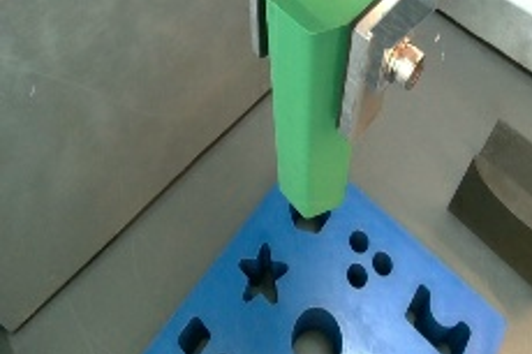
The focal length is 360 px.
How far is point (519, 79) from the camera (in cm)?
52.1
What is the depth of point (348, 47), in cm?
12.6
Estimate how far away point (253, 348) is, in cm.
30.6
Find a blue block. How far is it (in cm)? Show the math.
Position in the image: (415, 348)
Endpoints: (176, 313), (496, 313)
Span in the image = 496 - 176 = 320 px
Physical span ≈ 28.4 cm
Depth = focal length * physical span / span in the image = 360 * 28.4 / 320 = 31.9 cm
